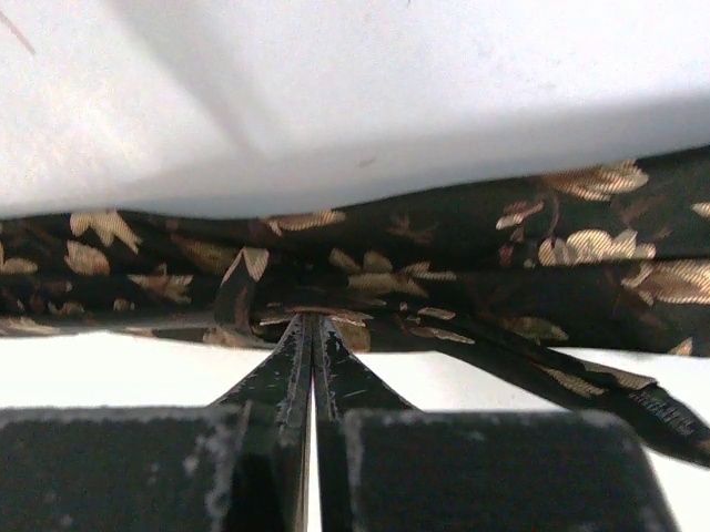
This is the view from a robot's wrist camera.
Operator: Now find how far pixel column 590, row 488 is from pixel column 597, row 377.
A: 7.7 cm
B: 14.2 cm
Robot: B
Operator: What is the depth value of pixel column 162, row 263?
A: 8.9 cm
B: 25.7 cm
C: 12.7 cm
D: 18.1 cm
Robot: D
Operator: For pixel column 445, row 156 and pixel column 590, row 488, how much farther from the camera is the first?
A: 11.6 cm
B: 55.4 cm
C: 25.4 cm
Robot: A
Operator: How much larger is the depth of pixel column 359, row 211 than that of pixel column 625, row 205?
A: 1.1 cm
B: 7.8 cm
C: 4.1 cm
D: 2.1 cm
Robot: D
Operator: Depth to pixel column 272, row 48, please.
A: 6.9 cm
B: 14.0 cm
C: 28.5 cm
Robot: B
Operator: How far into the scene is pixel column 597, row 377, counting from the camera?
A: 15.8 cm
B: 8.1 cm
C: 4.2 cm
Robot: A
